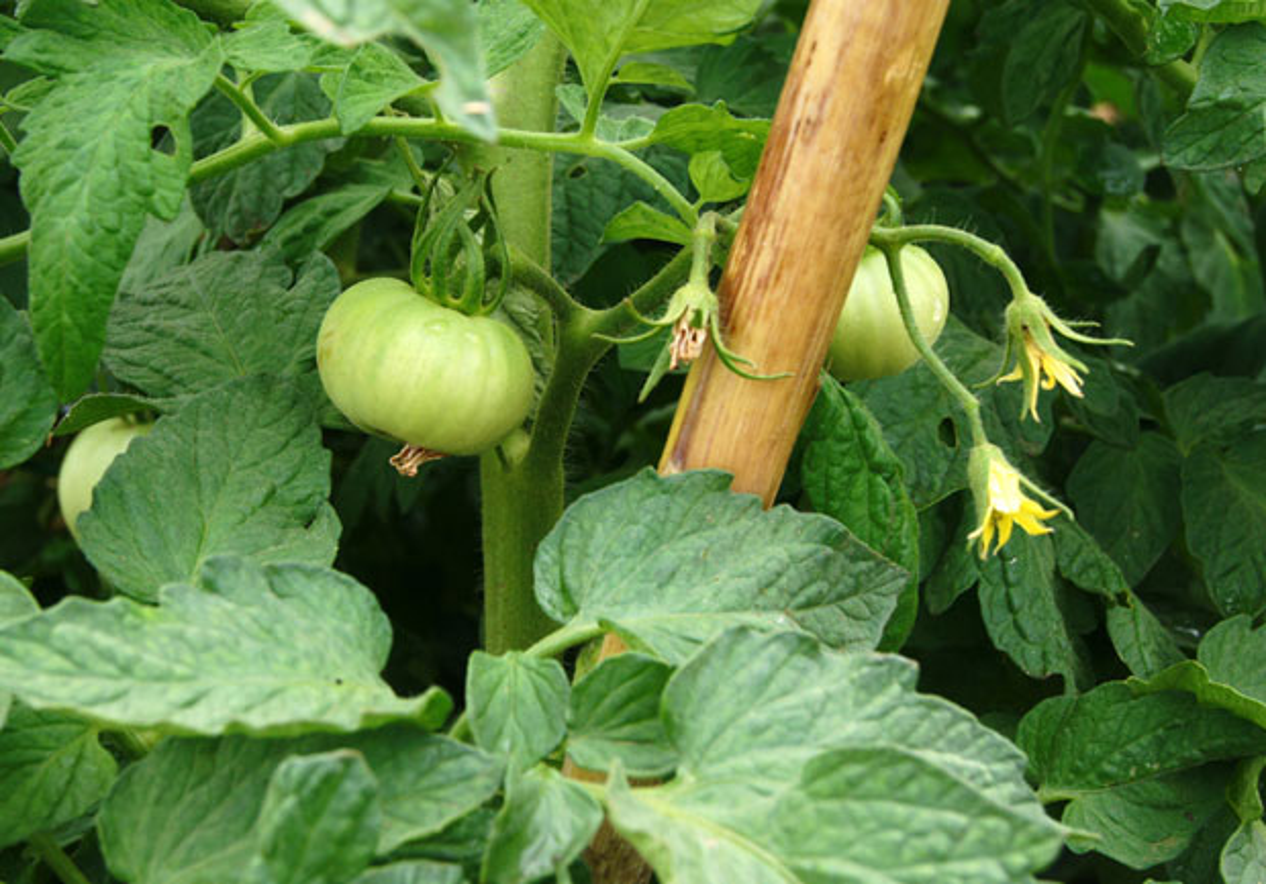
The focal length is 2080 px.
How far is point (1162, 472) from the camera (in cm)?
71.5
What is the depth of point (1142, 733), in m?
0.579
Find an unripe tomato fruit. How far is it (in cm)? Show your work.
Position in the image: (423, 370)
Endpoints: (321, 329), (525, 411)
Size in the image = sqrt((525 - 321)^2 + (411 - 329)^2) = 220 px
Real size ≈ 5.8 cm
Depth = focal length * real size / size in the image = 2080 * 5.8 / 220 = 54.8 cm
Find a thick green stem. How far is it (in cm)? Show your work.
Position in the image: (521, 466)
Endpoints: (509, 650), (546, 37)
Size in the image = sqrt((546 - 509)^2 + (650 - 37)^2) = 614 px
Real size ≈ 18.3 cm
Depth = focal length * real size / size in the image = 2080 * 18.3 / 614 = 62.0 cm
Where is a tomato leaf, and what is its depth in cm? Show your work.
Position in the image: (711, 568)
Endpoints: (540, 552), (903, 584)
Size in the image = sqrt((903 - 540)^2 + (584 - 552)^2) = 364 px
Real size ≈ 9.0 cm
Depth = focal length * real size / size in the image = 2080 * 9.0 / 364 = 51.4 cm
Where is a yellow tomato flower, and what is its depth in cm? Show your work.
Position in the image: (1042, 350)
Endpoints: (1026, 292), (1040, 419)
Size in the image = sqrt((1040 - 1026)^2 + (419 - 292)^2) = 128 px
Real size ≈ 3.3 cm
Depth = focal length * real size / size in the image = 2080 * 3.3 / 128 = 53.6 cm
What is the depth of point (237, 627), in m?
0.463
